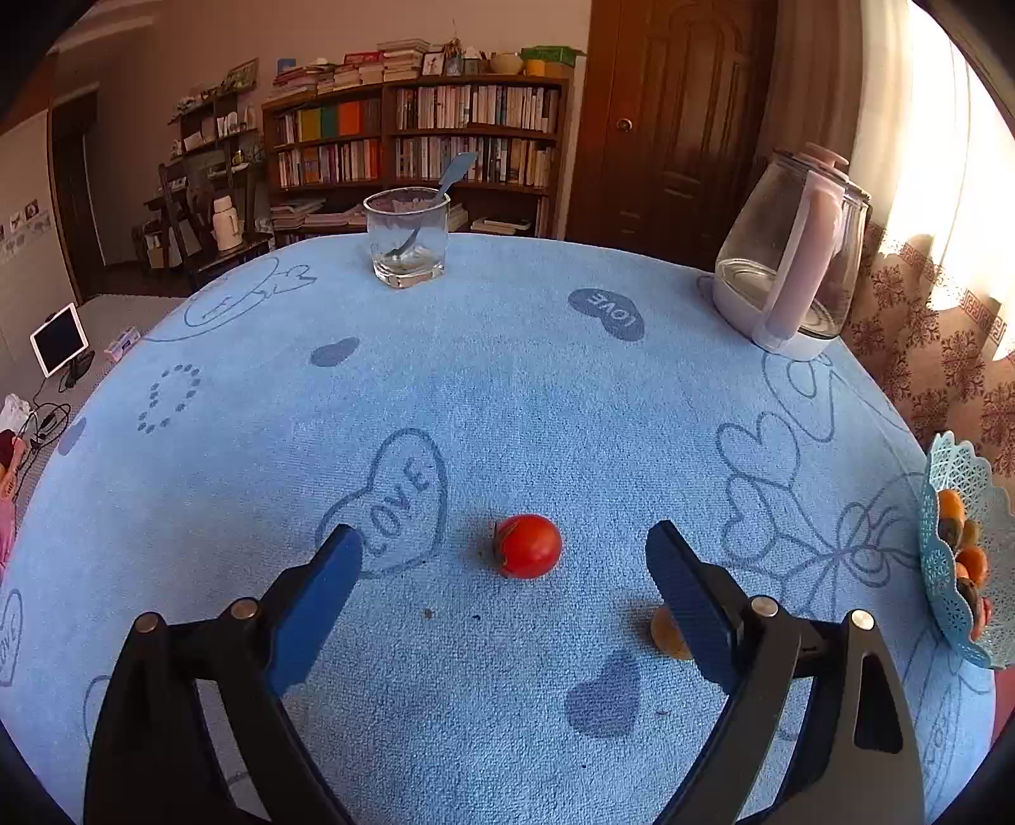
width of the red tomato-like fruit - 28 millimetres
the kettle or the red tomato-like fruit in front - the red tomato-like fruit
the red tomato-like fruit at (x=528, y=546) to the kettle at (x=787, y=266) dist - 276 millimetres
